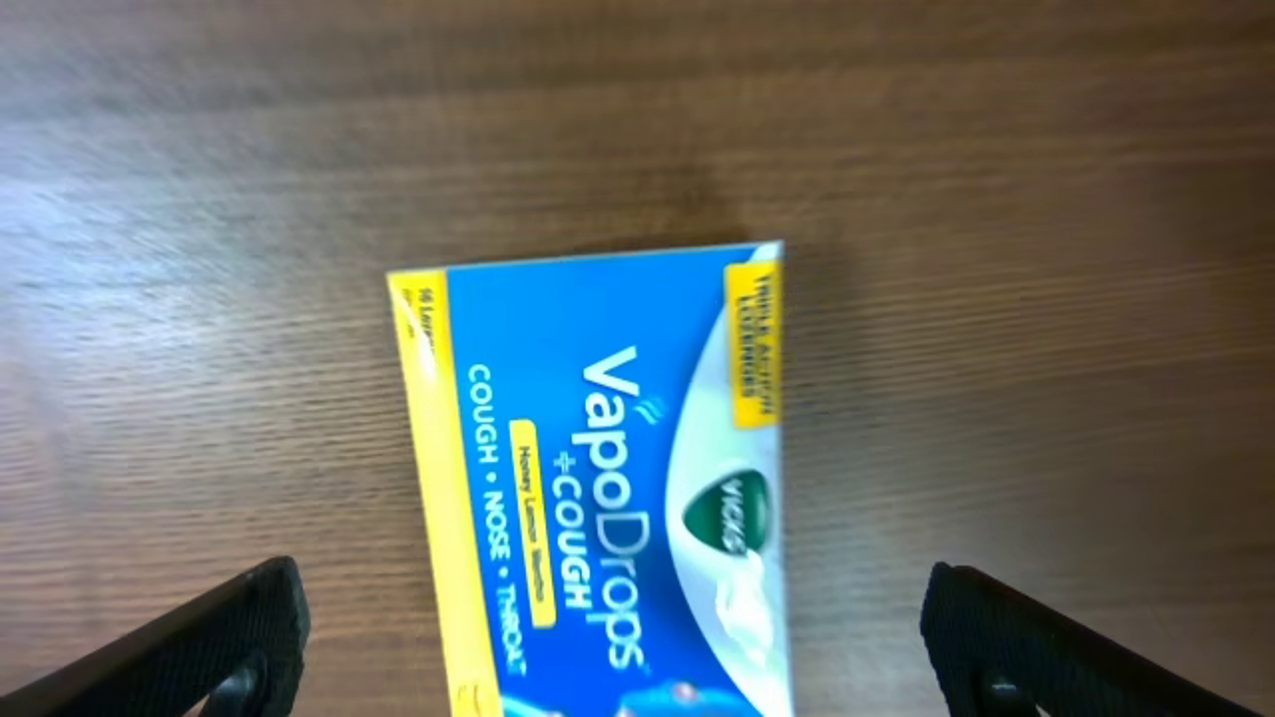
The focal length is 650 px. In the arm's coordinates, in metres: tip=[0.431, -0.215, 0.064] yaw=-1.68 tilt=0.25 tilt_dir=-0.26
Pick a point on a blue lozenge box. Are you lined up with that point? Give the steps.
Blue lozenge box: pixel (590, 361)
Where the gripper would land: (624, 487)
Offset right in the picture ≈ -0.007 m
Offset up in the picture ≈ 0.026 m
Picture right, in the arm's axes = (cos(yaw), sin(yaw)) = (cos(-1.68), sin(-1.68)) = (-0.109, -0.994)
Picture up, in the arm's axes = (-sin(yaw), cos(yaw)) = (0.994, -0.109)
Move = offset right × picture right + offset up × picture up = -0.007 × (-0.109, -0.994) + 0.026 × (0.994, -0.109) = (0.027, 0.004) m
New position = tip + move = (0.431, -0.215) + (0.027, 0.004) = (0.458, -0.211) m
Distance to move = √(0.027² + 0.004²) = 0.027 m
Lined up (within 0.02 m)? 0.027 ≥ 0.02, so no
